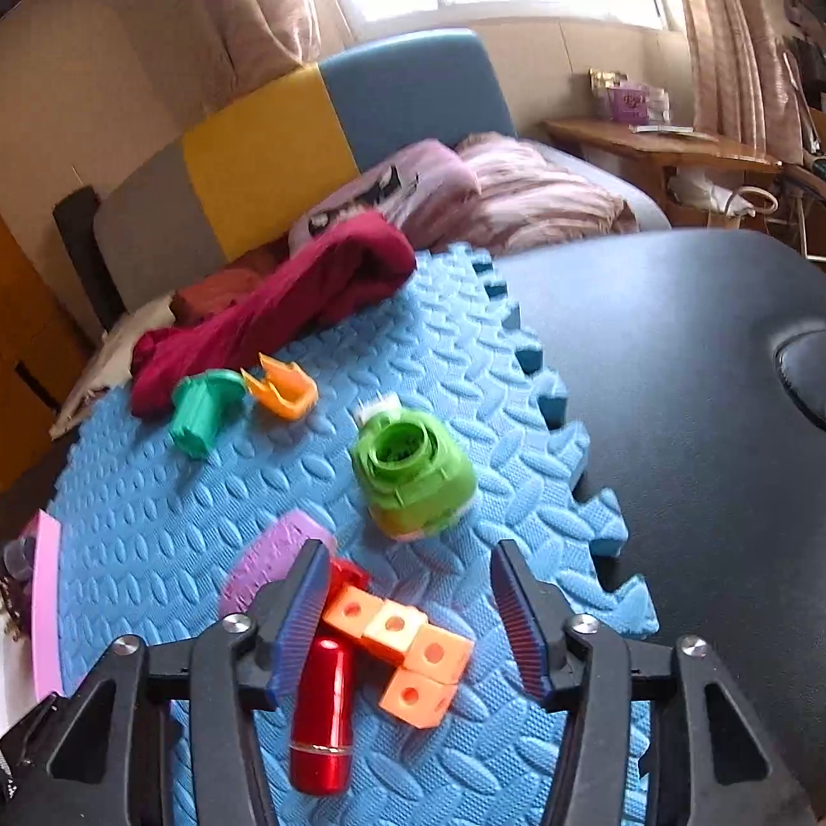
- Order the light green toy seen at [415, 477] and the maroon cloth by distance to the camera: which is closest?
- The light green toy, I think.
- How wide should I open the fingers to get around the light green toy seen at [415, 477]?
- About 47 millimetres.
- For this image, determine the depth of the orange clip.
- I'd estimate 263 millimetres.
